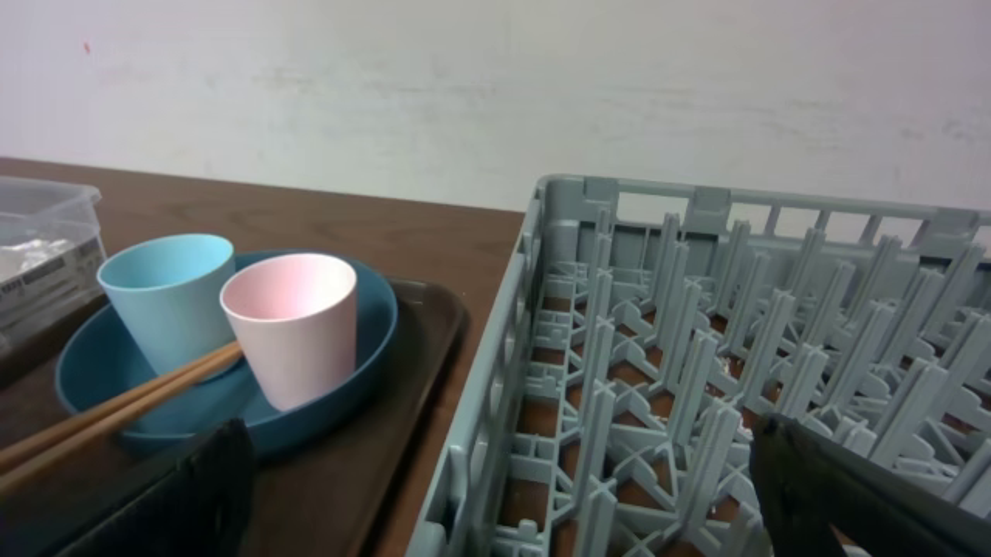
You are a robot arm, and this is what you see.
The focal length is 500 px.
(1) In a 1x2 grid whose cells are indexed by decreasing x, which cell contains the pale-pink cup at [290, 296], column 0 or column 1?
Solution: column 1
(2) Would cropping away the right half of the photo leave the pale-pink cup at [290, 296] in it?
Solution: yes
